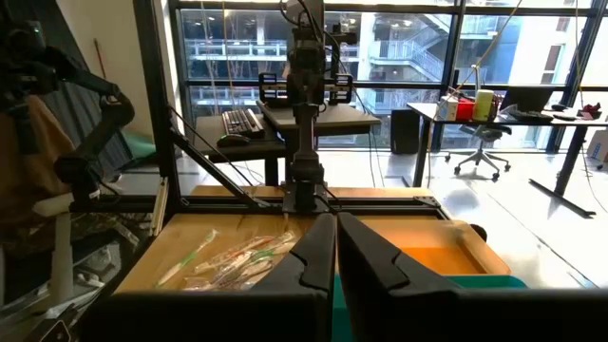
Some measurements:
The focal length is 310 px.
Operator: If I'm looking through this camera, how far away is the point at [76, 14]?
Robot: Around 2.79 metres.
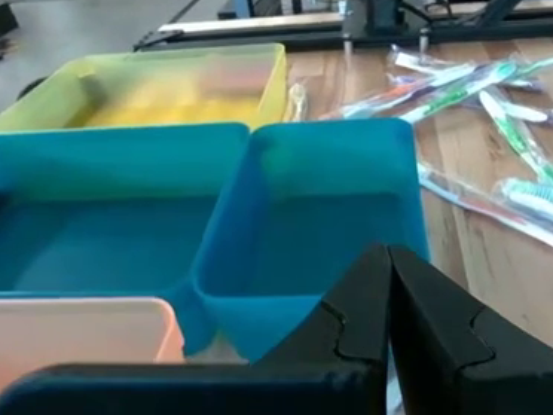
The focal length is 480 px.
Operator: If I'm looking through this camera, how far away is the point at [103, 34]?
Robot: Around 3.75 metres.
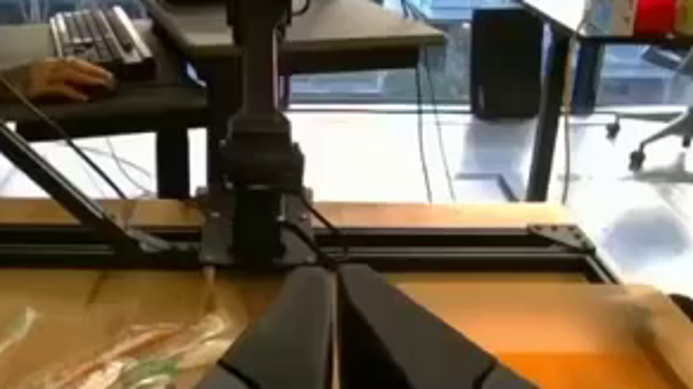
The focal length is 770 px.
Operator: If I'm looking through this camera, how far away is the point at [100, 112]?
Robot: Around 1.08 metres.
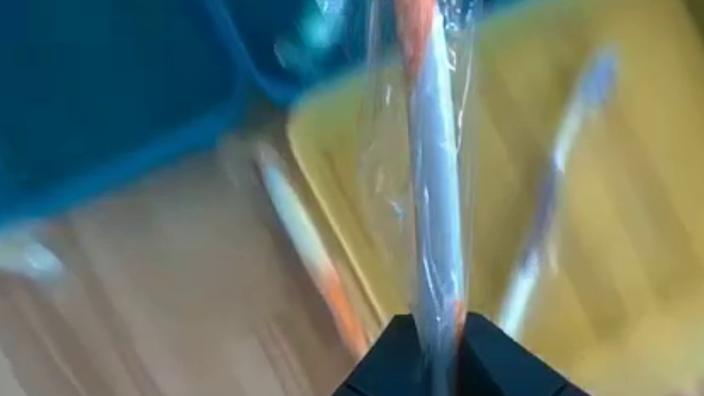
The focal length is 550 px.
Operator: If I'm looking through this camera, how far away is the point at [342, 22]?
Robot: Around 0.27 metres.
